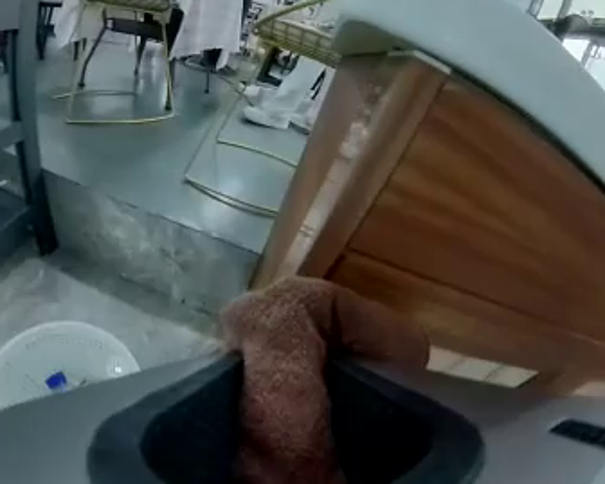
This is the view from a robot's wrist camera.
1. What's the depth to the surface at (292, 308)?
approx. 96 mm
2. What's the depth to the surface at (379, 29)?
approx. 63 mm
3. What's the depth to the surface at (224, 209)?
approx. 683 mm
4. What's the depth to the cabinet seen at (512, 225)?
approx. 94 mm
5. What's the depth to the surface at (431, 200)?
approx. 91 mm
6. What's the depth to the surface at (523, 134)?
approx. 72 mm
